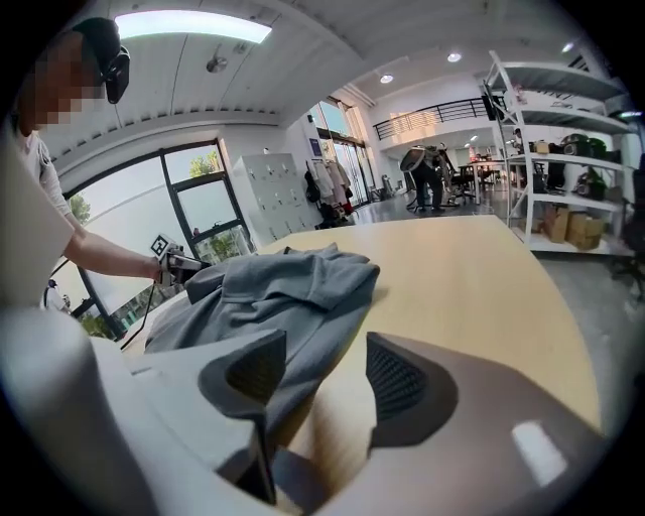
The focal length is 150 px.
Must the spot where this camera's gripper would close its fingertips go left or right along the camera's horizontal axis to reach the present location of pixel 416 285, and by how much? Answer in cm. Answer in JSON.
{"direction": "right", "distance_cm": 13.7}

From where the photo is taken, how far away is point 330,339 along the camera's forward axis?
5.80 inches

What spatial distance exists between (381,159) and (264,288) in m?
6.724

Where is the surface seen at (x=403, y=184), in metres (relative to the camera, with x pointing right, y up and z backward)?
(3.287, 3.004, -5.527)

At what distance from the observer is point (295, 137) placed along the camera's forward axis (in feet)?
9.065

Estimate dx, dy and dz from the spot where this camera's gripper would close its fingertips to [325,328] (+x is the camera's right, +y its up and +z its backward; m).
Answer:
(0.008, -0.027, -0.056)

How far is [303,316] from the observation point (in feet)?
0.610

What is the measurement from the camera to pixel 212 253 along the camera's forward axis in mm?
2080

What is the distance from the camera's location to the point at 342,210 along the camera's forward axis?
11.106 feet

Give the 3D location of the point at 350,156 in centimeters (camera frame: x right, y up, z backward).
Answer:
(90.2, 351.4, -469.1)

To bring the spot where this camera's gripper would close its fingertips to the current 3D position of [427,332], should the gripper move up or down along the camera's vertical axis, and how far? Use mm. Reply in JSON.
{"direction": "down", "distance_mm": 23}

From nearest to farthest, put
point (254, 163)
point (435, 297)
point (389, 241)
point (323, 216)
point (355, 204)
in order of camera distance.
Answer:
point (435, 297) → point (389, 241) → point (254, 163) → point (323, 216) → point (355, 204)

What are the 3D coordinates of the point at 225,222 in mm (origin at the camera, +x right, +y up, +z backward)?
(-1620, 573, -2190)

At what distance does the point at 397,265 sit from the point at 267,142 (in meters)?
3.182

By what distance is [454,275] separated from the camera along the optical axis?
0.596 ft

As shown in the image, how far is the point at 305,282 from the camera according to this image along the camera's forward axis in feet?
0.662

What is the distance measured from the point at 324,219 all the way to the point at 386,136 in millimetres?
5421

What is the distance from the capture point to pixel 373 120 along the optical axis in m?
5.149

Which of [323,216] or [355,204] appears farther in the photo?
[355,204]

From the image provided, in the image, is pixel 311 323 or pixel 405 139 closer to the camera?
pixel 311 323

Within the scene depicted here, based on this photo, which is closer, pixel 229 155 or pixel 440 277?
pixel 440 277

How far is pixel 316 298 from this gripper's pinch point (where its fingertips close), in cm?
7.5

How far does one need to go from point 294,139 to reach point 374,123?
5.046 m

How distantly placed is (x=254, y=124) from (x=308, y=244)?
3025mm

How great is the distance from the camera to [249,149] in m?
2.078

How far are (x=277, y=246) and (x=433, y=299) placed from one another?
704mm

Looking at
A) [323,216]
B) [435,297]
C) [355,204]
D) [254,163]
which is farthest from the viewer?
[355,204]
